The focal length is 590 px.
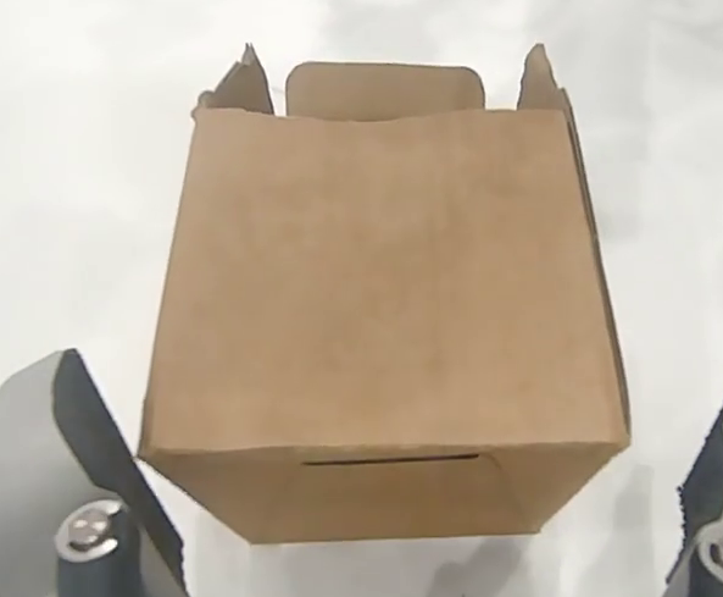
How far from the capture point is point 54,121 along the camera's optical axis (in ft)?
0.855

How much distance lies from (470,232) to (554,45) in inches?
8.18

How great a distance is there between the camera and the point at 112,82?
27.3 centimetres

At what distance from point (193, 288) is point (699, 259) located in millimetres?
182

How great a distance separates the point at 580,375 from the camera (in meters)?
0.090

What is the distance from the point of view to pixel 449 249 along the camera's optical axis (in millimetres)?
106

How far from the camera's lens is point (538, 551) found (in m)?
0.150

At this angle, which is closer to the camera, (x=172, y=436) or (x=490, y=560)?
(x=172, y=436)

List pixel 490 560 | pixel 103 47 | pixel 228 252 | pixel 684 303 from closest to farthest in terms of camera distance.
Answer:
pixel 228 252 < pixel 490 560 < pixel 684 303 < pixel 103 47

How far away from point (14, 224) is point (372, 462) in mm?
192

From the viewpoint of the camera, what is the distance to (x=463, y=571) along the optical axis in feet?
0.488

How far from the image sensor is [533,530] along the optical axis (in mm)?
147

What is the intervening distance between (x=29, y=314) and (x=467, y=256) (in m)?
0.166

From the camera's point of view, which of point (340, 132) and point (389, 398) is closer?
point (389, 398)

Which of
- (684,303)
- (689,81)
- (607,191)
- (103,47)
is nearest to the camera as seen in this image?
(684,303)

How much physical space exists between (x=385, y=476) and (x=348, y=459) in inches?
0.70

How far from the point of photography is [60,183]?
240 mm

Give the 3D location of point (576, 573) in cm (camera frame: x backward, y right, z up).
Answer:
(-14.6, 5.8, -7.4)

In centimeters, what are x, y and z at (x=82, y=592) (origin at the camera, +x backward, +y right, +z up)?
(-7.1, -3.5, -3.6)

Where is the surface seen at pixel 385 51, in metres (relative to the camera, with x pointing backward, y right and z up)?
(-0.275, 0.011, 0.110)

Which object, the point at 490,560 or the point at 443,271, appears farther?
the point at 490,560

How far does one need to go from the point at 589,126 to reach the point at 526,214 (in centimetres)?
16.1

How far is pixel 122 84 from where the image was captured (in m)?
0.271
